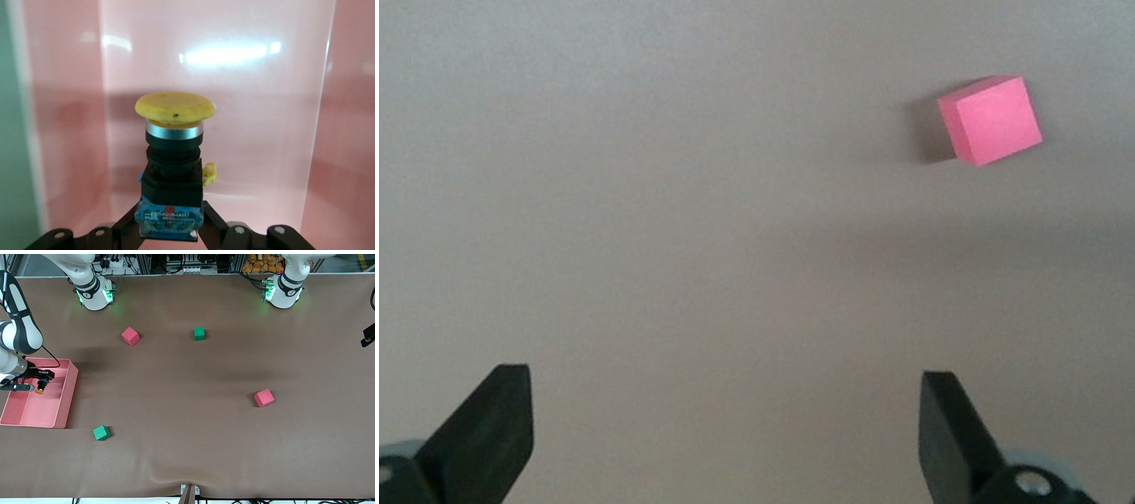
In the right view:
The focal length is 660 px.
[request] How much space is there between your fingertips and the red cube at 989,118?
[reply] Approximately 0.448 meters.
